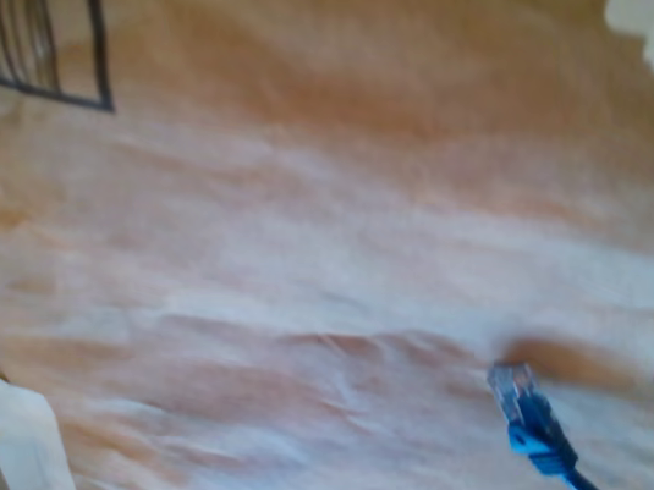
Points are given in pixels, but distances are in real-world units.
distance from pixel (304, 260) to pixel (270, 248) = 10 millimetres
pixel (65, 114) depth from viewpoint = 185 millimetres
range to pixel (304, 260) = 201 millimetres
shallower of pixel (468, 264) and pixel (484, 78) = pixel (484, 78)
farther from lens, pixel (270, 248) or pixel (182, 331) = pixel (182, 331)
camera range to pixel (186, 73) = 164 millimetres
